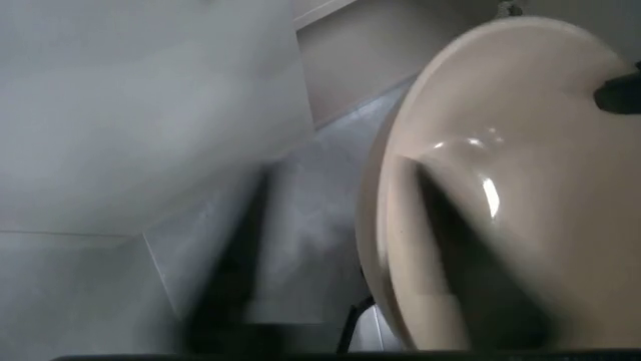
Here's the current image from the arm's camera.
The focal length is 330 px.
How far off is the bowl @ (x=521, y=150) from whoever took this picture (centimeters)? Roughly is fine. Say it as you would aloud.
Eighteen centimetres

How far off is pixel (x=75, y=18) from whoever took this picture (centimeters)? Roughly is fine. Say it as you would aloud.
Twenty-one centimetres

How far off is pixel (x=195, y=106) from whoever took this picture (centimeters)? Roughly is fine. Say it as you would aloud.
Thirty-six centimetres

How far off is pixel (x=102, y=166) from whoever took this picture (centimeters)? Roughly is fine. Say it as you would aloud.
Thirty-seven centimetres

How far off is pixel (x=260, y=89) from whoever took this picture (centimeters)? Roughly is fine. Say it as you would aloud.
Thirty-nine centimetres

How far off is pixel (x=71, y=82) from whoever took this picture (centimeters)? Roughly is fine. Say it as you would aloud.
Twenty-five centimetres

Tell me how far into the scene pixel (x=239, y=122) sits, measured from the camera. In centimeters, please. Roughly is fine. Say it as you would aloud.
Forty-four centimetres

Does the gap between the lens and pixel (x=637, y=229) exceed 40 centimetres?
No

